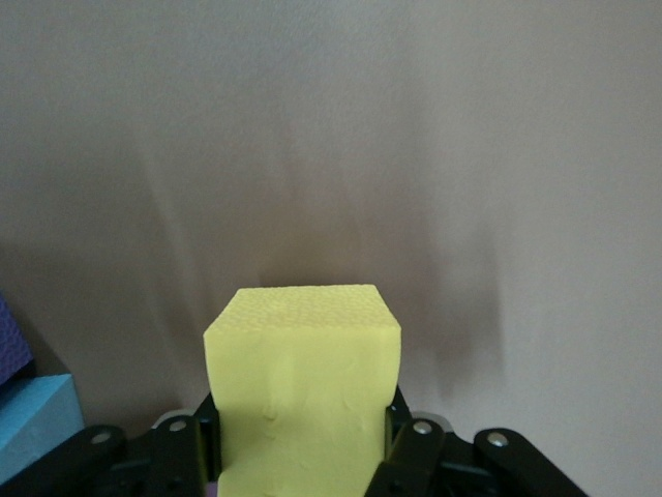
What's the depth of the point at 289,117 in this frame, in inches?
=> 6.6 inches
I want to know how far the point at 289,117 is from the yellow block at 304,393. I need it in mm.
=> 110 millimetres
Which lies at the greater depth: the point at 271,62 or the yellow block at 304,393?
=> the point at 271,62
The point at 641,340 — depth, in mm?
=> 216 millimetres
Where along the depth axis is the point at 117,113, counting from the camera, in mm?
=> 160 millimetres
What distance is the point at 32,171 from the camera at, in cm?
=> 16.2 centimetres
